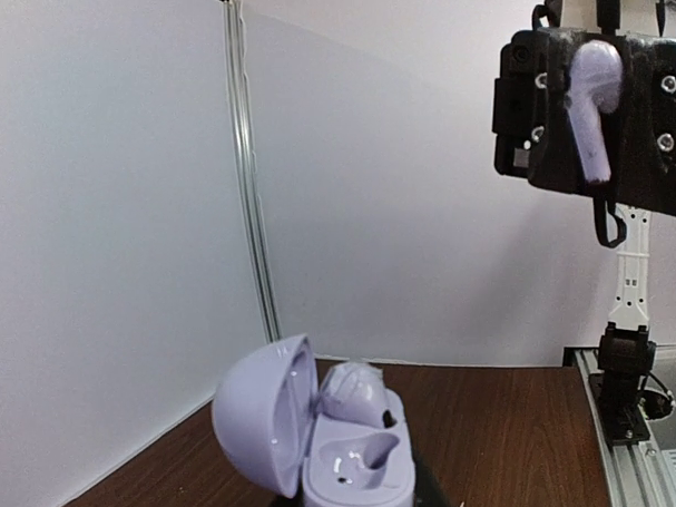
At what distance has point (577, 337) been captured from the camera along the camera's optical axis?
2.121 feet

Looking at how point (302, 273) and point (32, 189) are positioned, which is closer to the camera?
point (32, 189)

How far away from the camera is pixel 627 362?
39.7 centimetres

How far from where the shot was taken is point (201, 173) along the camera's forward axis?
77.3 centimetres

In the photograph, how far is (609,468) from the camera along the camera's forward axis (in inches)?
13.16

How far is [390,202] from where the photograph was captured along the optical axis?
0.773m

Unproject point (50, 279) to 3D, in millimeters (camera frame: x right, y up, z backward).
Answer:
(-440, -33, -458)

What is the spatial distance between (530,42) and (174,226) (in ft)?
2.327

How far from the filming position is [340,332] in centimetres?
88.2

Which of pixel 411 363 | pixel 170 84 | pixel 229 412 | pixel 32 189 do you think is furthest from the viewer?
pixel 411 363

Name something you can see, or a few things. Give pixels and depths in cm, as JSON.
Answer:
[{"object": "case", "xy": [334, 459], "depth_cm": 6.6}]

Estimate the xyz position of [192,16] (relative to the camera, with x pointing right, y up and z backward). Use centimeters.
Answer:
(-35.0, 56.3, -72.6)

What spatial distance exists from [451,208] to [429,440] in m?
0.439

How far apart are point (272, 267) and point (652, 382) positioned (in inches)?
34.37

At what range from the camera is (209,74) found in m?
0.794

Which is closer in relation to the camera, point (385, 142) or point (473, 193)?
point (473, 193)

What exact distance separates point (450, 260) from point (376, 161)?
256mm

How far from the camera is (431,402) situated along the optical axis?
600 mm
